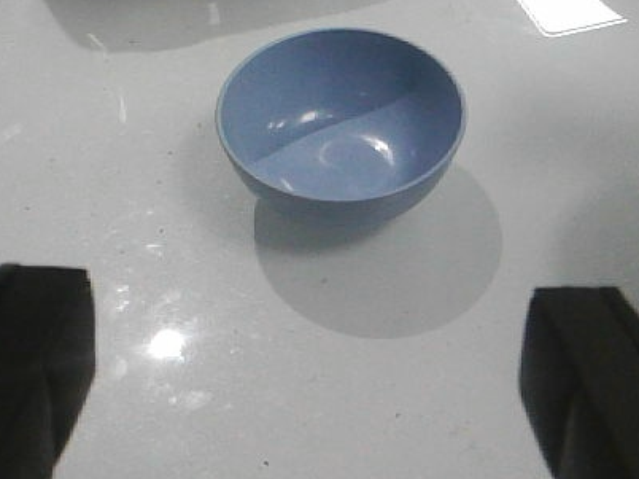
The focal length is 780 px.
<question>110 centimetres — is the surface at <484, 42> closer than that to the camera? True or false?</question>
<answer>true</answer>
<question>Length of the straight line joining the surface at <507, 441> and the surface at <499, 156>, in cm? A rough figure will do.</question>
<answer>17 centimetres</answer>
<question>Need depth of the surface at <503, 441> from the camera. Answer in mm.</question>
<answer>360 millimetres</answer>
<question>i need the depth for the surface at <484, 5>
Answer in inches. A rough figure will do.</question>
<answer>22 inches</answer>
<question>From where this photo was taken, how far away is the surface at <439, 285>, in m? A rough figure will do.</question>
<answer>0.41 metres</answer>
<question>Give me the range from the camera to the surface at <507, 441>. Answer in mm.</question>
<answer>360 millimetres</answer>
